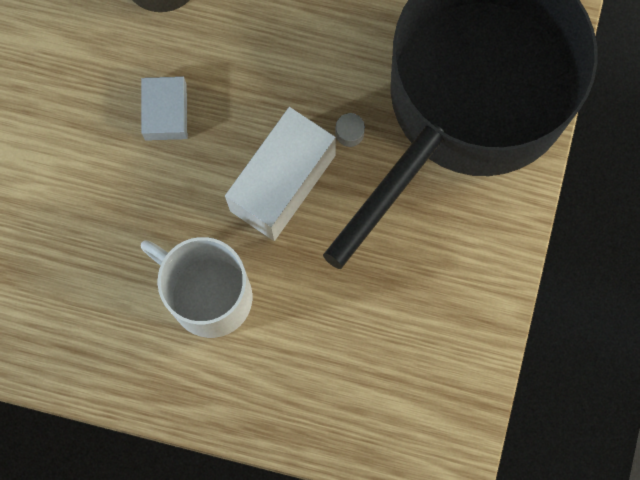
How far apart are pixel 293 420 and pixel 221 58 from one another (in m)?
0.392

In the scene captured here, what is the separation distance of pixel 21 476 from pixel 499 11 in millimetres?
1078

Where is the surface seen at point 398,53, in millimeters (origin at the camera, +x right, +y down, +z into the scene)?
(83, -196, 1362)

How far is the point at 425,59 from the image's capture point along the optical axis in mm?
1380

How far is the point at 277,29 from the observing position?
54.80 inches

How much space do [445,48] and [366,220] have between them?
0.269m

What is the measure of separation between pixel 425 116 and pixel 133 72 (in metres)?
0.315

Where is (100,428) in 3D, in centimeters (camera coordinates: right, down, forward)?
(-34.0, 29.2, 200.7)

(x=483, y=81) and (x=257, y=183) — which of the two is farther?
(x=483, y=81)

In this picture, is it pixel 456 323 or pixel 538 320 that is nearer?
pixel 456 323

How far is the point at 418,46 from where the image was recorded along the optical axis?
138.3 centimetres

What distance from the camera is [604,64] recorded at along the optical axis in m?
2.116

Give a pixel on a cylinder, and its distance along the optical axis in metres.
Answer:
(350, 129), 1.345 metres

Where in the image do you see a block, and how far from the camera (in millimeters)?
(281, 173), 1286 millimeters

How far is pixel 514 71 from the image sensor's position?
1.377m

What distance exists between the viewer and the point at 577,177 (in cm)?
207.9

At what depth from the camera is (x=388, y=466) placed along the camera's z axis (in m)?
1.301

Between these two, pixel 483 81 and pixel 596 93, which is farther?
pixel 596 93

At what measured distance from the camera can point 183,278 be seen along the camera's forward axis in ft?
4.383
